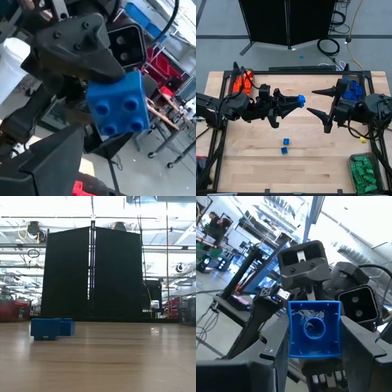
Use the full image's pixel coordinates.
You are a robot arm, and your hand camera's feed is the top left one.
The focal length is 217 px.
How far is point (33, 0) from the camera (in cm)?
17.7
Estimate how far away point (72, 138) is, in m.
0.089
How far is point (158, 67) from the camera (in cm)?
484.2
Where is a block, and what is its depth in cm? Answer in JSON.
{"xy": [116, 108], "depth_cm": 12.5}
